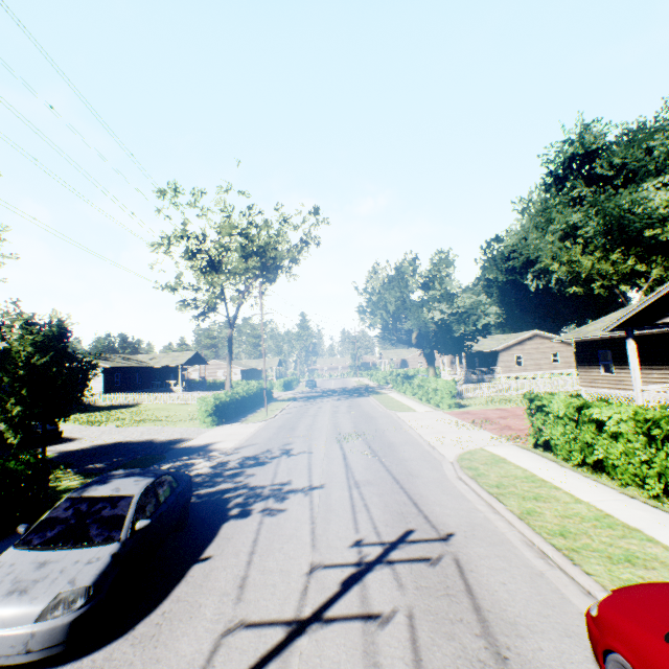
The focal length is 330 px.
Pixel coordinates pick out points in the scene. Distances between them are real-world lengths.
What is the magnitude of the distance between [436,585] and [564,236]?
62380mm

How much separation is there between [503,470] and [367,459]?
4.81 metres

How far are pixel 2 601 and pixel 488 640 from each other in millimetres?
6480

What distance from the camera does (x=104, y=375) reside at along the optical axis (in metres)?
41.7

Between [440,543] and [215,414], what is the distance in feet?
72.9

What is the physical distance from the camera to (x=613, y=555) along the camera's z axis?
230 inches

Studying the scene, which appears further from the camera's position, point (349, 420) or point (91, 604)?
point (349, 420)

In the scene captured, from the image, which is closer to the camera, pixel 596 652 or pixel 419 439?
pixel 596 652

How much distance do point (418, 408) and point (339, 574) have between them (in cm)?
2052

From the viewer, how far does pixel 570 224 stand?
2039 inches

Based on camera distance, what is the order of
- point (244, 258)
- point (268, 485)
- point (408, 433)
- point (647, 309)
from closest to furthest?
1. point (268, 485)
2. point (647, 309)
3. point (408, 433)
4. point (244, 258)

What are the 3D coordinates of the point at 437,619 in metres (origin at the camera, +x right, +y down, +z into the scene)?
(1.48, 4.10, 4.82)

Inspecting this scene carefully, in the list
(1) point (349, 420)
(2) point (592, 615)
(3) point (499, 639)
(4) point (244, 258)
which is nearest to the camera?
(2) point (592, 615)

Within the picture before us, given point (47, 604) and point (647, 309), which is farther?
point (647, 309)

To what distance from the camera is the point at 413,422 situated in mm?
19906

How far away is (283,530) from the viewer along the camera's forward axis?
780 centimetres

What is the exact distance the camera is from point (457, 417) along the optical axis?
68.6 ft

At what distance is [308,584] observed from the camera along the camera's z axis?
5781 millimetres

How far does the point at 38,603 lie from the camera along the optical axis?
448 cm

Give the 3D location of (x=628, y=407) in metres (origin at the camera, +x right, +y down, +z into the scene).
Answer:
(7.83, 1.93, 8.91)

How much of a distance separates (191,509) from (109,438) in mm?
13778

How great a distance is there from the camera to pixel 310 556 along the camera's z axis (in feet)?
21.8

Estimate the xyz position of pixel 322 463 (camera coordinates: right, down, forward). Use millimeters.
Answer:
(-465, 4993, 12938)
